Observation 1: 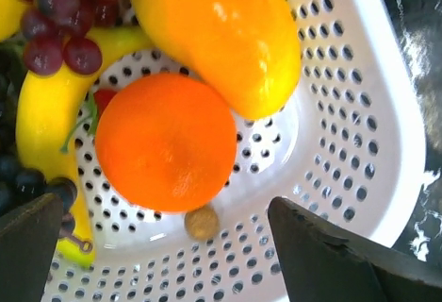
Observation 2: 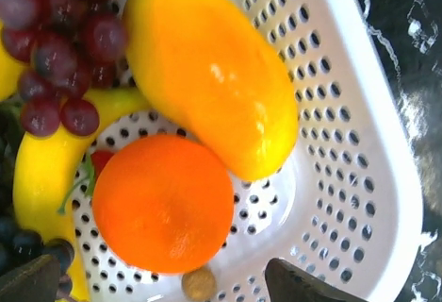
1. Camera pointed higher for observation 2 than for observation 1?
Yes
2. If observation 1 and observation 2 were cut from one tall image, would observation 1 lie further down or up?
Down
